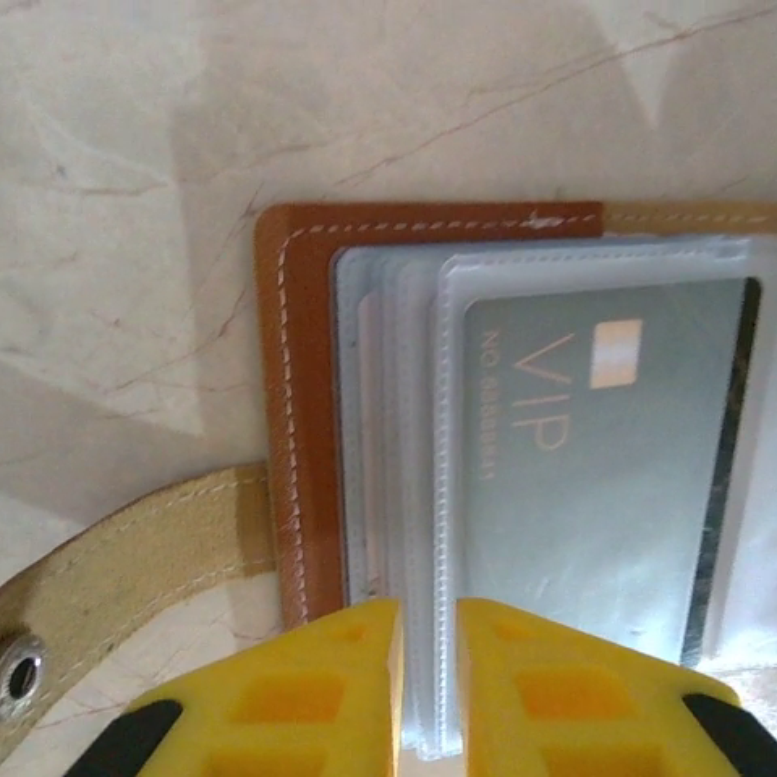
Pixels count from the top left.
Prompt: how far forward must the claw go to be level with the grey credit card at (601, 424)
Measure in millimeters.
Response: 26 mm

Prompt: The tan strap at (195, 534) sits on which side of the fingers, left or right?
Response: left

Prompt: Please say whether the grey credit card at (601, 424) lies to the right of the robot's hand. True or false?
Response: true

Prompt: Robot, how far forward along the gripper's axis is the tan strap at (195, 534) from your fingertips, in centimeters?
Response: 1.7 cm

